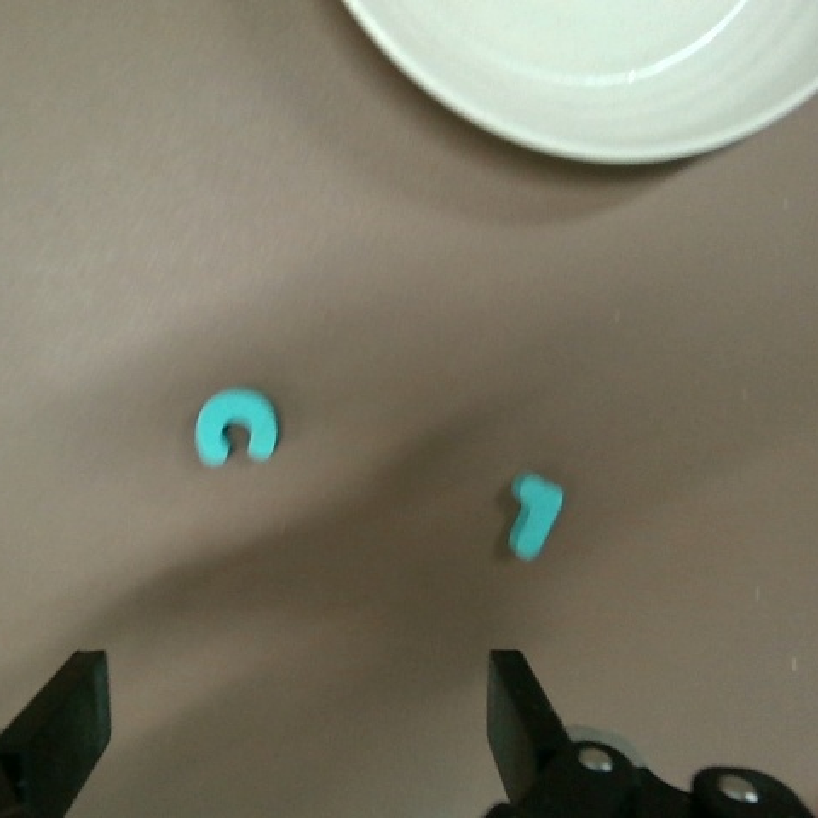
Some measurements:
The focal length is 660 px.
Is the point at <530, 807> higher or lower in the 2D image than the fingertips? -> lower
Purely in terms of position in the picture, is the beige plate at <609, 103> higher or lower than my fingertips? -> higher
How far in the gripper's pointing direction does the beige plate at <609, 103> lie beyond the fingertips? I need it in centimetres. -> ~5.1 cm
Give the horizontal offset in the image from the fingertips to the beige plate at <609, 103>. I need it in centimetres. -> right by 9.3 cm
